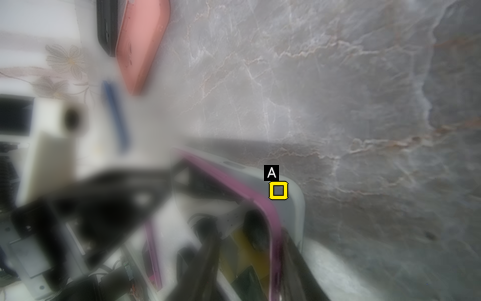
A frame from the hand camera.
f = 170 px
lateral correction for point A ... 0.8 in to the right.
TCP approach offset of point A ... 0.7 in.
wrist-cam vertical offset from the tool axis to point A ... 0.8 in up.
